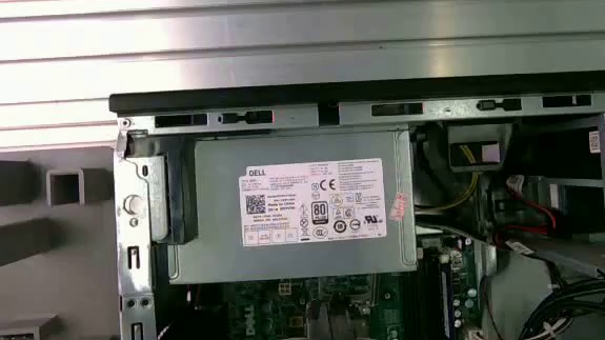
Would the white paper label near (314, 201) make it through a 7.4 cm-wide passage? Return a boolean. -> True
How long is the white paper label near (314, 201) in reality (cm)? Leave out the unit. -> 8
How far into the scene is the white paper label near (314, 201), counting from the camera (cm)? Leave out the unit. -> 22
